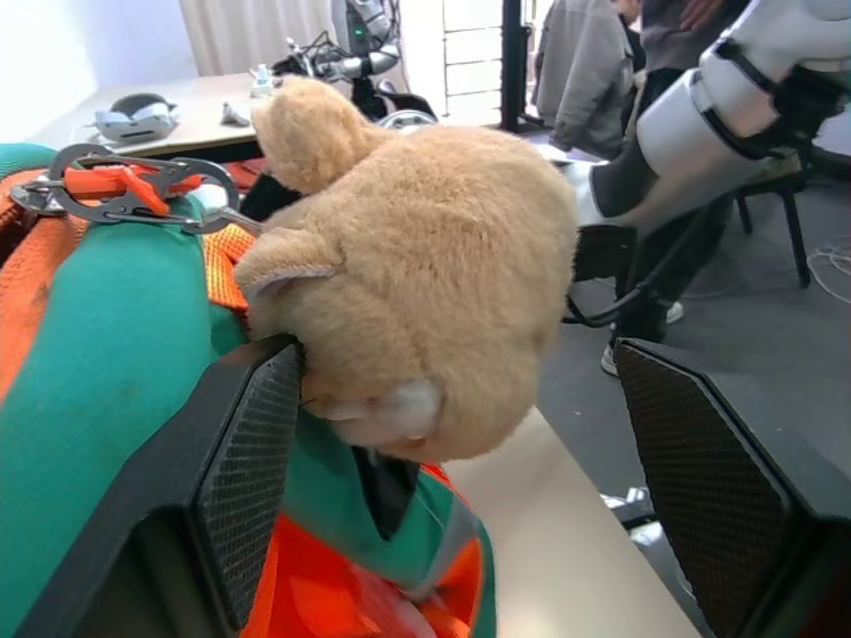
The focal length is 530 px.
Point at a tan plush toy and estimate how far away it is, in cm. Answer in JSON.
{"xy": [418, 271], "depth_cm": 11.0}
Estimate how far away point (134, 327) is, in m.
0.10
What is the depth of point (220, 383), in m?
0.07
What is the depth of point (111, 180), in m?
0.12
